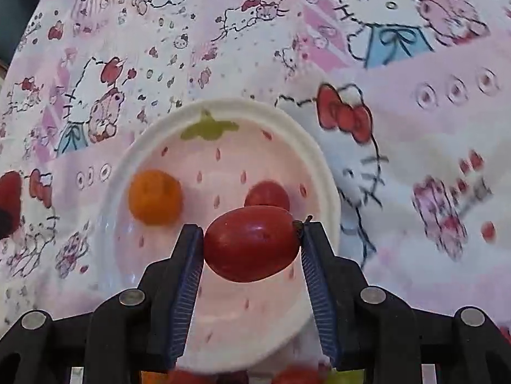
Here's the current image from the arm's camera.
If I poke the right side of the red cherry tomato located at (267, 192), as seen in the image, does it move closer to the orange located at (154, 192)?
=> yes
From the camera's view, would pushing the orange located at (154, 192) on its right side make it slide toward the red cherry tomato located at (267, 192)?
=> no
